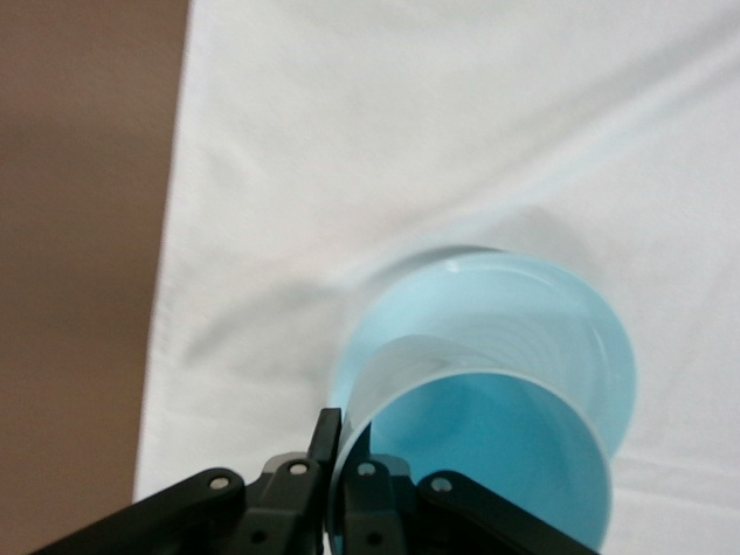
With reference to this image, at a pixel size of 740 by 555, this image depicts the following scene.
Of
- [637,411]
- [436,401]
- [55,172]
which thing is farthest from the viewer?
[637,411]

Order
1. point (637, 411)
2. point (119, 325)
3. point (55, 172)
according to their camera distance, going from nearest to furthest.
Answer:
point (55, 172) < point (119, 325) < point (637, 411)

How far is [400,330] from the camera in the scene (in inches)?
10.95

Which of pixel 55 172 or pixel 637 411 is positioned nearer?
pixel 55 172

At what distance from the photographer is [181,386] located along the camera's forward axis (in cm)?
28.7

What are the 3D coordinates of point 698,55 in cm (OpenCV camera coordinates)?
(18.2, -12.3, 25.0)

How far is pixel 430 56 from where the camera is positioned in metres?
0.247

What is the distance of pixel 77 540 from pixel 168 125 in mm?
218

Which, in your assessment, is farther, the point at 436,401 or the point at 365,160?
the point at 365,160

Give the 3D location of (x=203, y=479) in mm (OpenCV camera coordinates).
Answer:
(-41, 50, 111)

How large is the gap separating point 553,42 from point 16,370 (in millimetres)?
373

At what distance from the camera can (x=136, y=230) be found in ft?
0.865

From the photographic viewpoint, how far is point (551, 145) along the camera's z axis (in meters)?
0.259

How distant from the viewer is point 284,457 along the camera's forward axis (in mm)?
128

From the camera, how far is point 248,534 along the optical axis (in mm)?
86

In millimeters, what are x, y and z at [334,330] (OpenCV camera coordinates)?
(-22, 33, 281)

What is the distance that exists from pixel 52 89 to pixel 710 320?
414 mm

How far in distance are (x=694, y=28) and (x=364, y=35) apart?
18.1 cm

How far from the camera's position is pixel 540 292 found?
0.905 feet

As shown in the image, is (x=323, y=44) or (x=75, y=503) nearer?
(x=323, y=44)

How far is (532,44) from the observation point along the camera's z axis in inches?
9.71

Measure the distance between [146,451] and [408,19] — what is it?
30.9cm

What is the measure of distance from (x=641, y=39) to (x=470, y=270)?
0.157 meters
